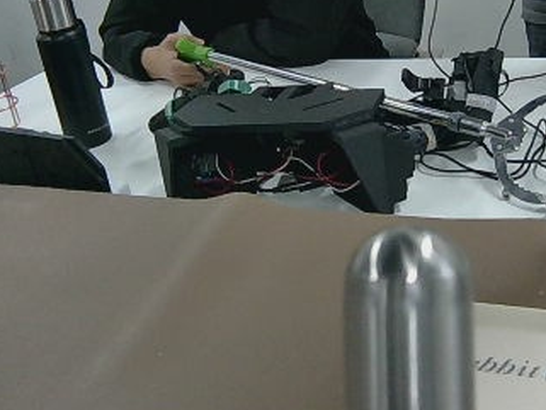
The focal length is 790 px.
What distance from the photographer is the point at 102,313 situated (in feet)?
2.116

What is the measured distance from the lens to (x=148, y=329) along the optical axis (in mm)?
615

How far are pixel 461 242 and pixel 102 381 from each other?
29.0 cm

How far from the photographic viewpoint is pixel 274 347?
567 millimetres

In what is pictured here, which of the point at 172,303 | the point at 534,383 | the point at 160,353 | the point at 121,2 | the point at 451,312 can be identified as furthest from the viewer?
the point at 121,2

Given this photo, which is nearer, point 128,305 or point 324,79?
point 128,305

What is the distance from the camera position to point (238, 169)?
975 millimetres

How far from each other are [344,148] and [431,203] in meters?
0.150

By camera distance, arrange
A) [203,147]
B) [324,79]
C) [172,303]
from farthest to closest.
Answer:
[324,79]
[203,147]
[172,303]

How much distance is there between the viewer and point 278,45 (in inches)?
55.08

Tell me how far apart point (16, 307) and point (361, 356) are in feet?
1.997

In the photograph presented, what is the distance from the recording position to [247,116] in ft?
2.982

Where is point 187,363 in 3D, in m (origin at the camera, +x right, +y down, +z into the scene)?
(-0.058, 0.109, 0.571)

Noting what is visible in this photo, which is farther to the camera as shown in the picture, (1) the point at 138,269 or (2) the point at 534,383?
(1) the point at 138,269

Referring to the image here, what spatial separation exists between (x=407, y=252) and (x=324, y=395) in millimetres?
420

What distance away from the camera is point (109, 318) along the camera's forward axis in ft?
2.086

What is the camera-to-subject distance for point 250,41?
142.3cm

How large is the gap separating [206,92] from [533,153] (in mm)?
433

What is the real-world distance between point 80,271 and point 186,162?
269mm

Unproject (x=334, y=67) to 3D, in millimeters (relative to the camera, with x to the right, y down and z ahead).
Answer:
(109, -247, 1394)

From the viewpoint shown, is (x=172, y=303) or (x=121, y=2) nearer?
(x=172, y=303)

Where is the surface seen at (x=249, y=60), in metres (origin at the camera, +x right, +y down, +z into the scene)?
(-0.044, -0.264, 1.429)

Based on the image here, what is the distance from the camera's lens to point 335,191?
3.169ft
